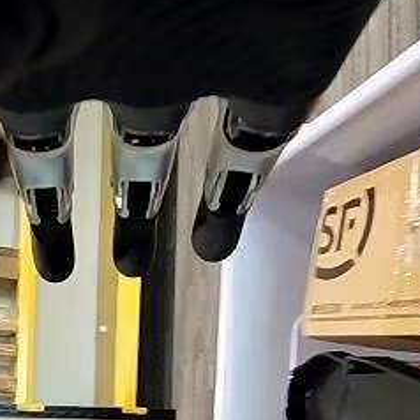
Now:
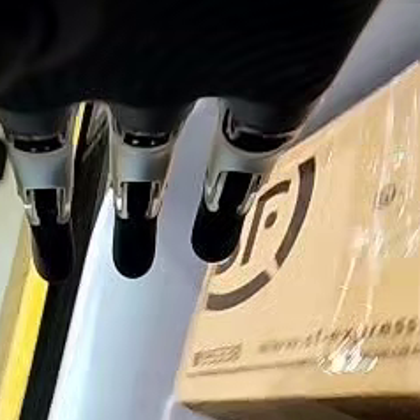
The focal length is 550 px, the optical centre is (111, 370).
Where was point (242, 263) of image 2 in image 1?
[336, 250]
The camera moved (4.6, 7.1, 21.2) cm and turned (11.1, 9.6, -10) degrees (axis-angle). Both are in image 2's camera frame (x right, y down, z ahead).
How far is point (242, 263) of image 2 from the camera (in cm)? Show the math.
In image 1: (336, 250)
Lens distortion: small
Without the rotation = (336, 250) rotated by (-11.1, -9.6, 10) degrees = (239, 392)
Shift in y = 392 - 263 = 129 px
Pixels from centre = 392 - 370 = 22 px
Depth = (focal length * move down - pixels from centre * move ahead) / shift = (550 * 7.1 - 22 * 21.2) / 129 = (3905 - 466.4) / 129 = 3438.6 / 129 = 26.7 cm
